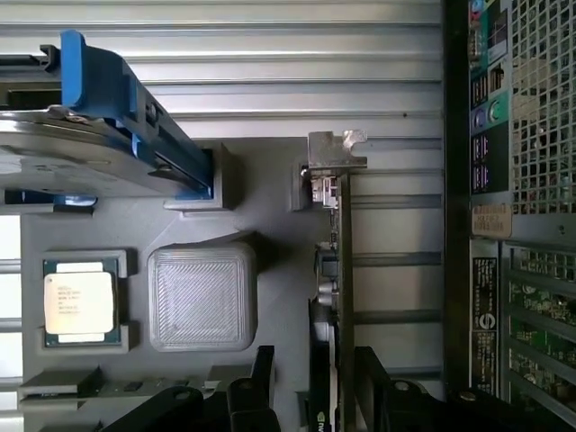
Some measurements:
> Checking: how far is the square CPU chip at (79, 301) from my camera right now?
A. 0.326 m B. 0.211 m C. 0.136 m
B
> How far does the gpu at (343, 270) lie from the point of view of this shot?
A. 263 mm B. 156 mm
B
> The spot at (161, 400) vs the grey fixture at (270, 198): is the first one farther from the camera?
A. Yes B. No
B
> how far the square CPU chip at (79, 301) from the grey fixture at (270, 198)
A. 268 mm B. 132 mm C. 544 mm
B
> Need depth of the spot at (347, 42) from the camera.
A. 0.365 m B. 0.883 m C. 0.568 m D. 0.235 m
D
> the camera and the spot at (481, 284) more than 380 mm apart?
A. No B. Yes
A
